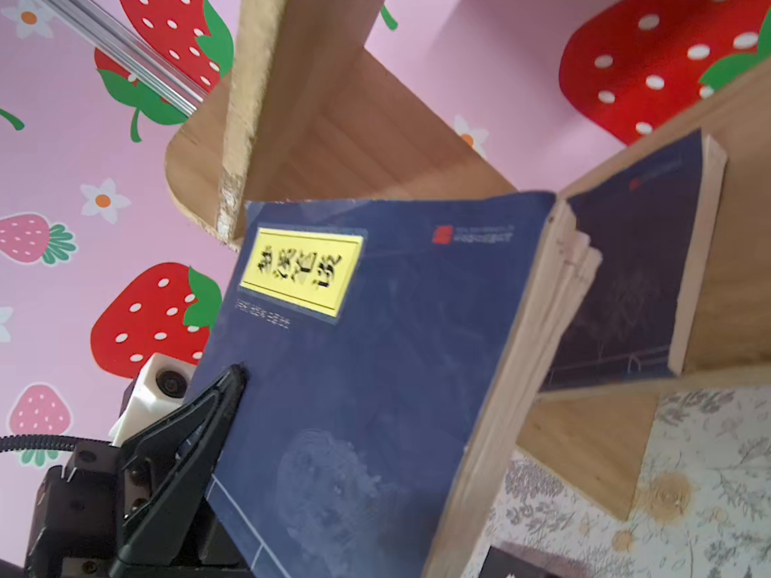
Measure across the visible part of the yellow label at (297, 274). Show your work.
Physical span ≈ 3.0 cm
Endpoints: (288, 302), (312, 232)
Apparent span = √((312 - 288)² + (302 - 232)²) = 74 px
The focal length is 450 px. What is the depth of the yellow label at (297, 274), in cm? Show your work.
Distance from the camera = focal length · physical span / apparent span = 450 · 3.0 / 74 = 18.2 cm
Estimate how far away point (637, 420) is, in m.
0.44
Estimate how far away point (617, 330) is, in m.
0.23
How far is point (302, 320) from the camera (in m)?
0.18
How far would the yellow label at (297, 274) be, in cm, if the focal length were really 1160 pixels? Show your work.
Distance from the camera = focal length · physical span / apparent span = 1160 · 3.0 / 74 = 47.0 cm
